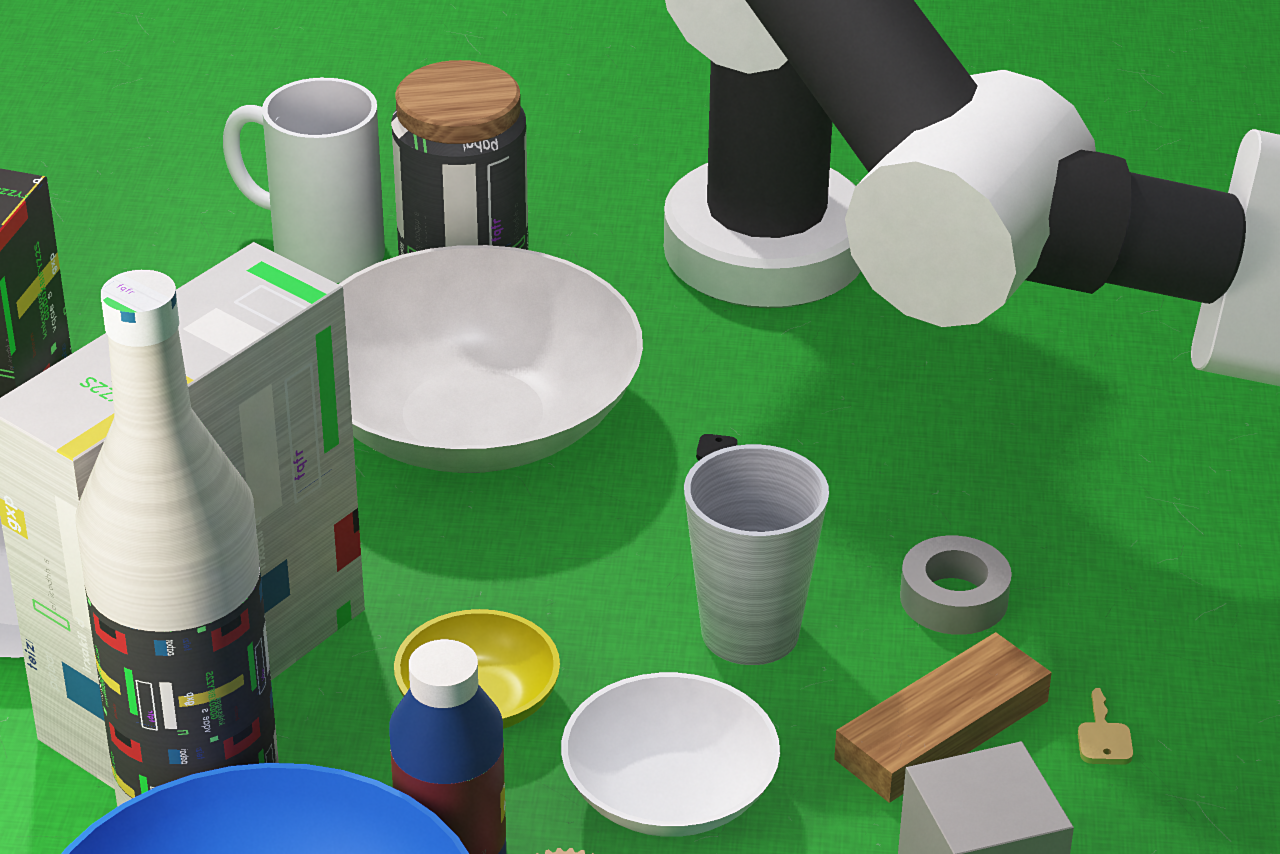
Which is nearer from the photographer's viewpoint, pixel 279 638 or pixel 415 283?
pixel 279 638

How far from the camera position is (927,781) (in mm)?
1282

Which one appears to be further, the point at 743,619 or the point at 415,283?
the point at 415,283

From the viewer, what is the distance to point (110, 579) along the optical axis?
1.208m

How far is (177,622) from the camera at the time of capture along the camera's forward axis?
3.990ft

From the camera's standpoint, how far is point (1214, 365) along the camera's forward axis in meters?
1.455

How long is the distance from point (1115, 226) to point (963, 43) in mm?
525

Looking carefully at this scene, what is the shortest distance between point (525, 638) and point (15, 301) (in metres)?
0.346

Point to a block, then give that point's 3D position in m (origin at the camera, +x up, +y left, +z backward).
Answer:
[942, 714], at (-0.138, -0.145, -1.370)

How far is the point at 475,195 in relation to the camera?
1629 millimetres

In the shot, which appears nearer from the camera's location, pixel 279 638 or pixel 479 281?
pixel 279 638

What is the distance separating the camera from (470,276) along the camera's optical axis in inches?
64.05

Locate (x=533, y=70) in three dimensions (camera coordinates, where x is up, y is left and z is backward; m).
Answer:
(0.235, 0.070, -1.878)

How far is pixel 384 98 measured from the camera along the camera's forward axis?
1.849 m

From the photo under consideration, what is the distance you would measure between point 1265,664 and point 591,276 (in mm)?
433

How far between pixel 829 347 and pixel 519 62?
14.49 inches

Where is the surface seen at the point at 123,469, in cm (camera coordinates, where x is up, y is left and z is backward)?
(-1.8, 21.5, -118.9)

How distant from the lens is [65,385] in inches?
49.92
